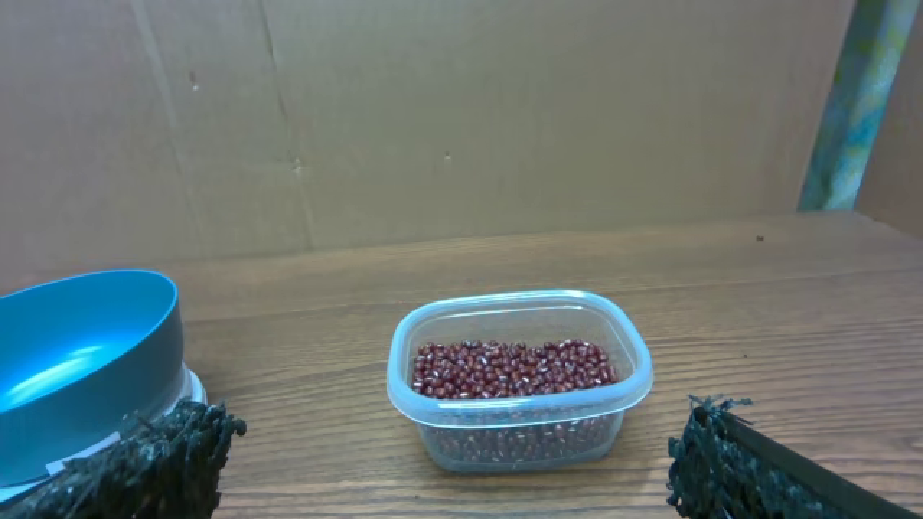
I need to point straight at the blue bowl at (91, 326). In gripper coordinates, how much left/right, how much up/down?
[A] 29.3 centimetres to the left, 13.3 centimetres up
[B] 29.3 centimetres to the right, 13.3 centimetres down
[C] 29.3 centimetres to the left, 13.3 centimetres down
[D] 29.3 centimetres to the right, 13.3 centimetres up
[C] 29.3 centimetres to the left, 13.3 centimetres down
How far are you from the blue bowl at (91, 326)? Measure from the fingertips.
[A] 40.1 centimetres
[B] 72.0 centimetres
[A] 40.1 centimetres
